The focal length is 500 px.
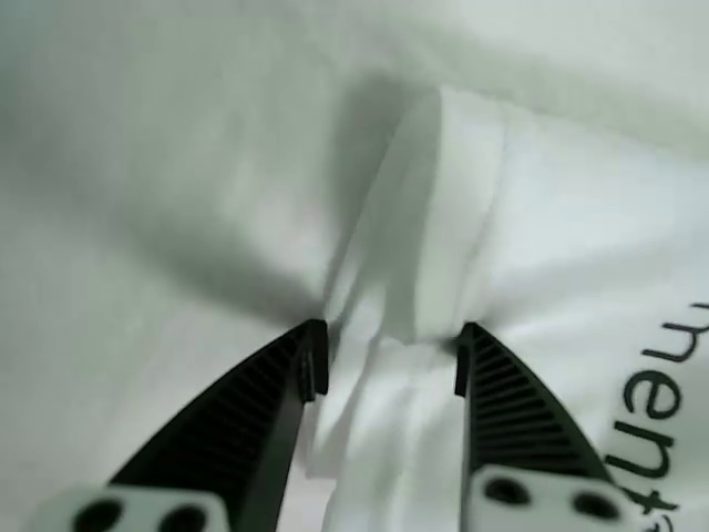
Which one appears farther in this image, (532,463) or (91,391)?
(91,391)

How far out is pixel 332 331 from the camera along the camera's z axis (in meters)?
0.14

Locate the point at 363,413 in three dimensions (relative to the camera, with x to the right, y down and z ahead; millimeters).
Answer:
(2, 42, 144)

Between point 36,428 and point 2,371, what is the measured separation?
0.02m

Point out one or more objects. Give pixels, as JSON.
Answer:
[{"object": "white shirt", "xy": [443, 222]}]

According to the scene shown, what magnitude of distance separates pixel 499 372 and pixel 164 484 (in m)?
0.07

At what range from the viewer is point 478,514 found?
0.234 ft

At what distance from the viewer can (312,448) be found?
14.8cm

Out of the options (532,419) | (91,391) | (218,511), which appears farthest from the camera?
(91,391)

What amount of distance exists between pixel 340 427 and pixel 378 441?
0.041ft

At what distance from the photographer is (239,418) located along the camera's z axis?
3.79 inches

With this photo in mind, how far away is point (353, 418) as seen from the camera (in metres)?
0.14

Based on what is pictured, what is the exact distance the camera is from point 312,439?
0.481 feet

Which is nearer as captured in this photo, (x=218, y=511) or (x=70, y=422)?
(x=218, y=511)

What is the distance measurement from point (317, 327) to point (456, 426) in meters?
0.05

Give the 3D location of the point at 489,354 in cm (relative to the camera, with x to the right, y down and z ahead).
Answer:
(3.1, 2.0, 11.5)

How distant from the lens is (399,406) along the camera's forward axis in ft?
0.47

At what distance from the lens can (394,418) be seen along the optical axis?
14.6 centimetres
